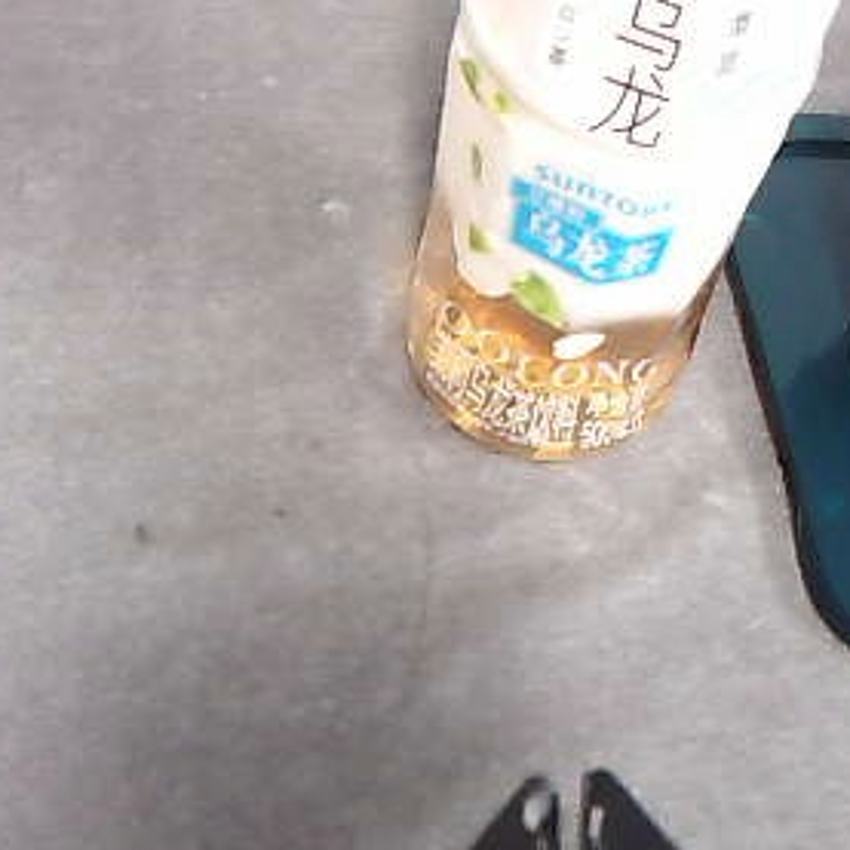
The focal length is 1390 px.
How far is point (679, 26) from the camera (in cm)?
21.3
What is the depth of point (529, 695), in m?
0.29
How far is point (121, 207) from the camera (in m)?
0.34
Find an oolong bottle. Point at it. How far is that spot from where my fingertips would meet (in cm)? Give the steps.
Where the fingertips would meet: at (583, 818), depth ≈ 12.3 cm
Oolong bottle: at (627, 87), depth ≈ 22.4 cm
Forward = object depth − fingertip depth = 22.4 − 12.3 = 10.1 cm
Right of the fingertips ≈ 0.8 cm
Down from the fingertips ≈ -9.3 cm
Total distance = √(forward² + right² + down²) = √(10.1² + 0.8² + (-9.3)²) = 13.8 cm
